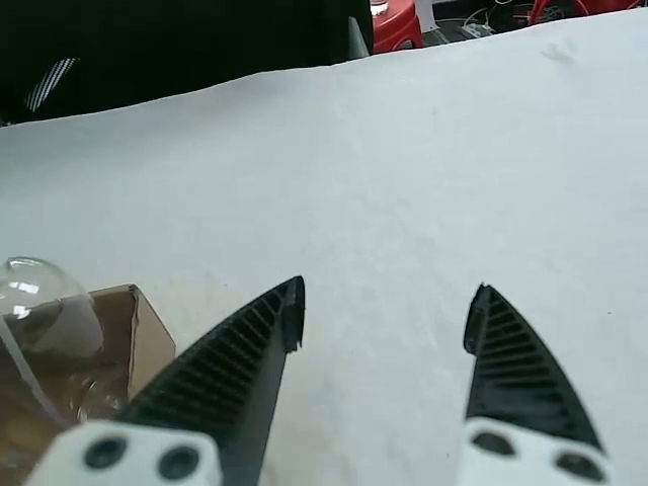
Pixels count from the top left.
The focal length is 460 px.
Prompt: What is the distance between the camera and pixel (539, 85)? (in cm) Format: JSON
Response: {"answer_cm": 37.9}

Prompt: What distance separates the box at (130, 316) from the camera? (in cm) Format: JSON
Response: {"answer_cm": 21.2}

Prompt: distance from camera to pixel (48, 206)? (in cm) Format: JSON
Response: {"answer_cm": 33.9}

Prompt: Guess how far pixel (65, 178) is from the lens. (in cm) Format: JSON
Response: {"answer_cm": 36.1}

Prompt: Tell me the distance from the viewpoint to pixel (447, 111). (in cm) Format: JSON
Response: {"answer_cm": 36.7}

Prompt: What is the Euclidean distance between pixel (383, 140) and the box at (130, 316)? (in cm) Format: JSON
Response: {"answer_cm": 22.2}

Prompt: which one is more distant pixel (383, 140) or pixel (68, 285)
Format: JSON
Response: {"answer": "pixel (383, 140)"}

